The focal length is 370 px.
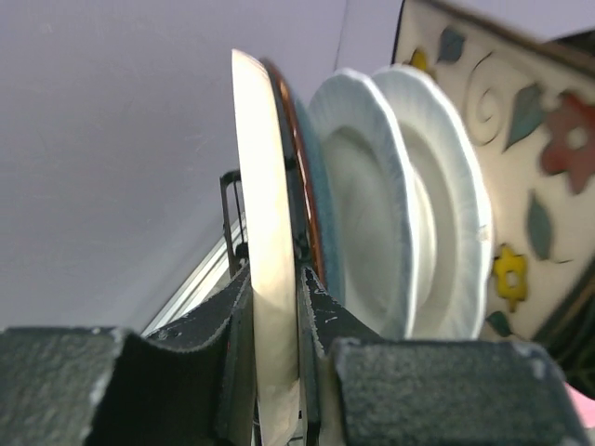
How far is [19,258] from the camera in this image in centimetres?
27.9

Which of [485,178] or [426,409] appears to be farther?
[485,178]

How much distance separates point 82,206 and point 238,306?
27.2cm

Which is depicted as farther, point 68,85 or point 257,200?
point 68,85

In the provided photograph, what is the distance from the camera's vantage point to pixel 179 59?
0.316 m

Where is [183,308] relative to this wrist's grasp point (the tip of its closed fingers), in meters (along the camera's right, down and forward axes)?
(-0.159, 0.104, 0.384)

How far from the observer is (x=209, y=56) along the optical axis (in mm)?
346

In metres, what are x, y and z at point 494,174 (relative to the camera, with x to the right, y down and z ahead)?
(0.106, -0.027, 0.193)

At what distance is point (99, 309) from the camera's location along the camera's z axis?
408mm

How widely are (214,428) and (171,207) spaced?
0.386m

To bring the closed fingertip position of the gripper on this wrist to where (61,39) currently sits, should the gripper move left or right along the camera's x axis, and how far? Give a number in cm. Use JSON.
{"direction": "left", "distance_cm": 14.1}

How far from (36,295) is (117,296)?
0.378 feet

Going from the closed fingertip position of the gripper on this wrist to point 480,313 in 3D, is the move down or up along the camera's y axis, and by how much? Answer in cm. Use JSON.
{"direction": "down", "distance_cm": 2.0}

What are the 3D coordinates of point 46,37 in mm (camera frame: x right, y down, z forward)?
(-150, -113, 217)

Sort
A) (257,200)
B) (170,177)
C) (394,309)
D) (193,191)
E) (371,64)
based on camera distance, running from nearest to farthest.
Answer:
(257,200) → (394,309) → (170,177) → (193,191) → (371,64)

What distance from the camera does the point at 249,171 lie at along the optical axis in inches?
4.57

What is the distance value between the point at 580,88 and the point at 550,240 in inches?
2.49

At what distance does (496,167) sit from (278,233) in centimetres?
13.8

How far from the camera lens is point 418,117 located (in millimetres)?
188

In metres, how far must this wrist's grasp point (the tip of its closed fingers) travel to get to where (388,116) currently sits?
0.081

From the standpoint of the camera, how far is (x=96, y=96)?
0.264 m

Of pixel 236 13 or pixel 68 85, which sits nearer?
pixel 68 85

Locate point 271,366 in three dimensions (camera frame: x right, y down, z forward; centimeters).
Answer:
(-0.7, 4.1, 10.4)

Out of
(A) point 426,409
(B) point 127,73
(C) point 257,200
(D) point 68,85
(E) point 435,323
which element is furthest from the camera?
(B) point 127,73

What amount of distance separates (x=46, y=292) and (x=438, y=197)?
0.335 metres

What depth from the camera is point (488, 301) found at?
0.699 feet

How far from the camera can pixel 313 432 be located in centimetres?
6.1
